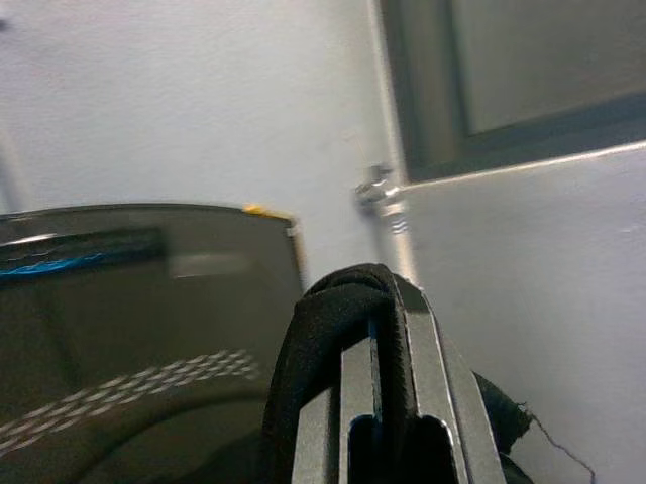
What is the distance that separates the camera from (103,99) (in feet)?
1.494

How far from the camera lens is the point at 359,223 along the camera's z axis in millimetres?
717

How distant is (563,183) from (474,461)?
2.009 ft

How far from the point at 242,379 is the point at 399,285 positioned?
347 mm

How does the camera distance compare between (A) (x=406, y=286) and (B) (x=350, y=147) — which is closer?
(A) (x=406, y=286)

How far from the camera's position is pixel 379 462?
0.220ft

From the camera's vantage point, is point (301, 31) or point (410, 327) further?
point (301, 31)

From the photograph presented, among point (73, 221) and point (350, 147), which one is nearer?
point (73, 221)

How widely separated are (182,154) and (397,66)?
459 mm

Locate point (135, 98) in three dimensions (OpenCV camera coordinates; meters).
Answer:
(-0.223, -0.169, 0.482)

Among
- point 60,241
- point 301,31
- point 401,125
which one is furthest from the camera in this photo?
point 401,125

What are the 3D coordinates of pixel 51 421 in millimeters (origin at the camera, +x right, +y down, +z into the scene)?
(-206, 137, 307)

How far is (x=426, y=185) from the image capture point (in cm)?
75.6

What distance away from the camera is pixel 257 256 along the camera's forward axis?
16.58 inches

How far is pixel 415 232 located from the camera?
787 mm

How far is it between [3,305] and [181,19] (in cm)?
41.2

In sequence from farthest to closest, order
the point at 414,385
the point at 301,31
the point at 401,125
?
the point at 401,125 > the point at 301,31 > the point at 414,385

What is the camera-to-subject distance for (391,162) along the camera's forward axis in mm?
767

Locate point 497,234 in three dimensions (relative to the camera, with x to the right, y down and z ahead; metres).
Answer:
(0.279, -0.010, 0.659)

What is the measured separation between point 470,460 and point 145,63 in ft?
1.812

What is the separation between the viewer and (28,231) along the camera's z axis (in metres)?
0.308

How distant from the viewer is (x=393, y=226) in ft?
2.269
